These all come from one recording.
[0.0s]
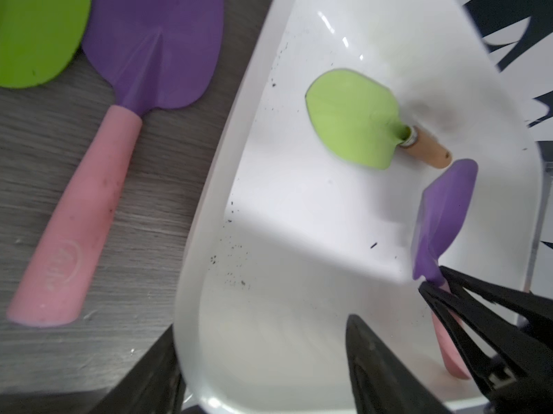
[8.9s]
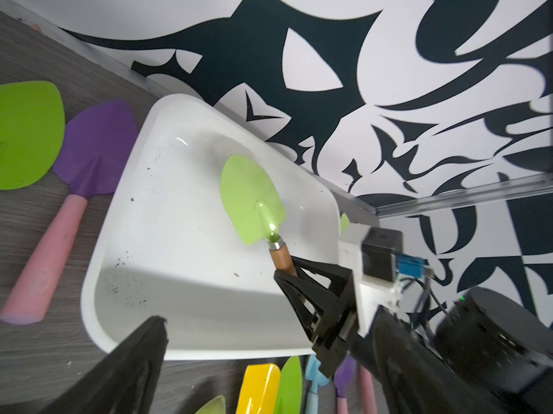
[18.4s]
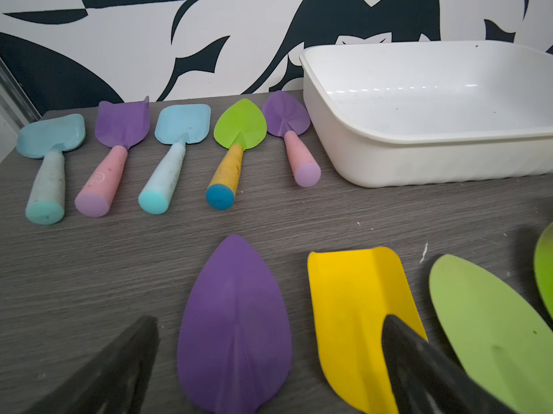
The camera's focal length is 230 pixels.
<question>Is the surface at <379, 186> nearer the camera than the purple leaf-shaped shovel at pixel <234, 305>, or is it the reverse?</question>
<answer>the purple leaf-shaped shovel at pixel <234, 305></answer>
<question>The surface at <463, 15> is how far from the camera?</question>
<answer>45.2 centimeters</answer>
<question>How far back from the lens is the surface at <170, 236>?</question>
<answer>20.4 centimeters</answer>
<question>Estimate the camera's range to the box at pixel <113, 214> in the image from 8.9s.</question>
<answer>18.4 centimeters</answer>
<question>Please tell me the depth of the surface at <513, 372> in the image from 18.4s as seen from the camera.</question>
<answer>15.0 centimeters</answer>
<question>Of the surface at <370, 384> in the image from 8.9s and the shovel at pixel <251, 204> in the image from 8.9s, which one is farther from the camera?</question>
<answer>the surface at <370, 384> in the image from 8.9s</answer>
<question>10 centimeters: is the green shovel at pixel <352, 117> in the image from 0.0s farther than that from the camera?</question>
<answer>yes</answer>
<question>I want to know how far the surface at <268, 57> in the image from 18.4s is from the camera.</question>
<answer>41.0 centimeters</answer>
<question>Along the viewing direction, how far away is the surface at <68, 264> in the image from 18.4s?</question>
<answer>18.1 centimeters</answer>
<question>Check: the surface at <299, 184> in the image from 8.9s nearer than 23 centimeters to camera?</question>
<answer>no</answer>
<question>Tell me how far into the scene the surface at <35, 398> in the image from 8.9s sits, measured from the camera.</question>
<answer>18.3 centimeters</answer>
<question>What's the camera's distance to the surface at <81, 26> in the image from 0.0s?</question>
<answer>11.1 centimeters</answer>
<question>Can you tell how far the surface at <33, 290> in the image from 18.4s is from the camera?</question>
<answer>16.6 centimeters</answer>
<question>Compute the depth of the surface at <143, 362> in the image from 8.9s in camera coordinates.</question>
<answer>8.0 centimeters</answer>
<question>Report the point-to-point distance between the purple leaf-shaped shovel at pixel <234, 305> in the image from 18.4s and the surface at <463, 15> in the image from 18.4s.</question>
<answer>63.4 centimeters</answer>
